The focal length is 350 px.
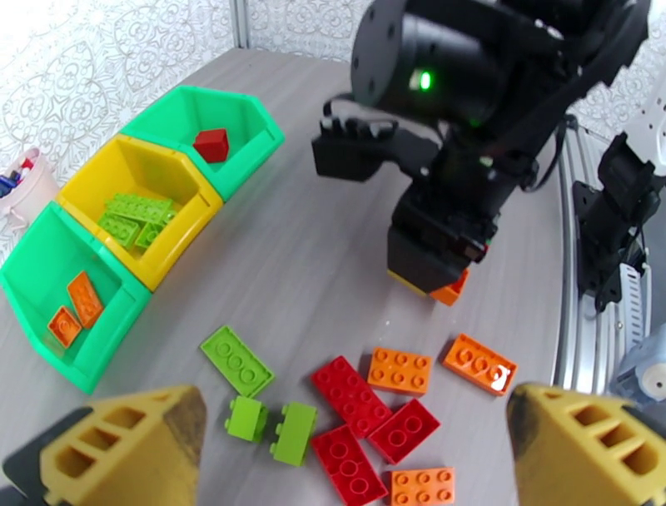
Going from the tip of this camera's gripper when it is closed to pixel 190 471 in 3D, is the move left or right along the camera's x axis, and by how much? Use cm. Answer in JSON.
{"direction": "left", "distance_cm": 4.9}

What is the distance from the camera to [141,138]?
33.3 centimetres

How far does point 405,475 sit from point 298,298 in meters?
0.18

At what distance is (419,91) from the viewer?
128 mm

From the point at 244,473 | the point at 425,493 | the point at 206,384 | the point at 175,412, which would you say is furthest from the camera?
the point at 206,384

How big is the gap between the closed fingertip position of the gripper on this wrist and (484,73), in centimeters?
13.8

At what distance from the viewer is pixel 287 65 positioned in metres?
0.60

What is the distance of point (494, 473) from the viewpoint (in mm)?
218

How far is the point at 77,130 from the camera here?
412 mm

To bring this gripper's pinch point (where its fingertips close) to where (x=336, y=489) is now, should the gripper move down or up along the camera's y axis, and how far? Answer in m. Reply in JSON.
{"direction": "down", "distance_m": 0.127}

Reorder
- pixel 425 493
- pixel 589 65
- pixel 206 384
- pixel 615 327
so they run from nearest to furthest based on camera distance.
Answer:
pixel 589 65, pixel 425 493, pixel 206 384, pixel 615 327

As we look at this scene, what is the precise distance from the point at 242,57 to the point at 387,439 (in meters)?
0.72

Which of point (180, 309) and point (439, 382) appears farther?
point (180, 309)

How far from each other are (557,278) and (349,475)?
11.63 inches

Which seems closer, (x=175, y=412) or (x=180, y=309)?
(x=175, y=412)

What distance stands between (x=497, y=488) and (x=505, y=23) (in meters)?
0.32

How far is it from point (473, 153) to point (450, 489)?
0.23 metres

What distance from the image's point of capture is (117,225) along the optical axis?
13.05 inches

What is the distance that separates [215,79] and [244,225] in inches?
15.31

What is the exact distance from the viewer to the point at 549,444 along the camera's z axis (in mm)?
64

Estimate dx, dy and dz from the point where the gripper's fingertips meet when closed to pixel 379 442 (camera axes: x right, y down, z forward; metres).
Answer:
(0.020, 0.099, 0.133)

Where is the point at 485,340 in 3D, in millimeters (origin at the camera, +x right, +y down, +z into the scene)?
(126, 91, 293)

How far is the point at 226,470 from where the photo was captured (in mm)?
216

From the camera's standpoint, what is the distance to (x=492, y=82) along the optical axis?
130mm

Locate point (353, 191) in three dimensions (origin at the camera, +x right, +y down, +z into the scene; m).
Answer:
(0.005, -0.058, 0.397)

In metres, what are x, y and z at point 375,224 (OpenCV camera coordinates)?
(0.028, -0.019, 0.369)
